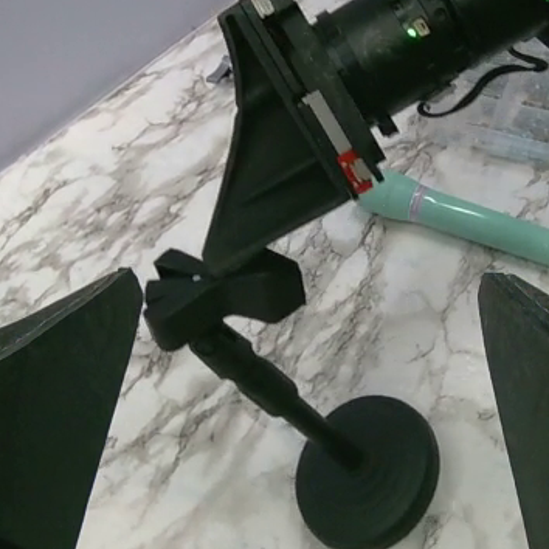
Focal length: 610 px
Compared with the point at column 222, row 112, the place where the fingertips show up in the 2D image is lower.
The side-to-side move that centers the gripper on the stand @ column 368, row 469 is 0.027 meters right.
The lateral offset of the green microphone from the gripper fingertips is 0.066 meters right.
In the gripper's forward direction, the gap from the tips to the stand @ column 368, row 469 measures 0.055 meters.
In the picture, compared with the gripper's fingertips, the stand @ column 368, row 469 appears lower.
